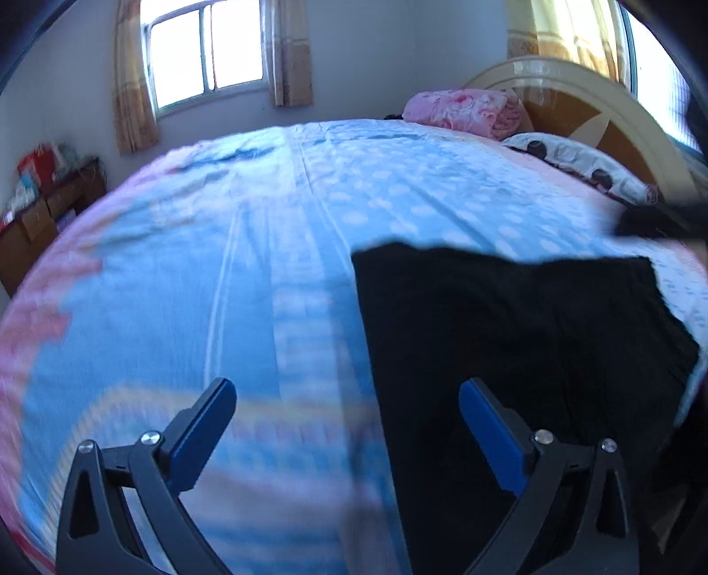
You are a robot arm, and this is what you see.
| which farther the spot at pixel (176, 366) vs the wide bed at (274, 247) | The wide bed at (274, 247). |
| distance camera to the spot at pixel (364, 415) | 15 centimeters. |
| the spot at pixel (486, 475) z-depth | 8 centimeters. |
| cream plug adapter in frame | NO. |
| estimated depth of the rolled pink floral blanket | 91 centimeters. |
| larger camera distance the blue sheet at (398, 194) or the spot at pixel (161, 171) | The spot at pixel (161, 171). |
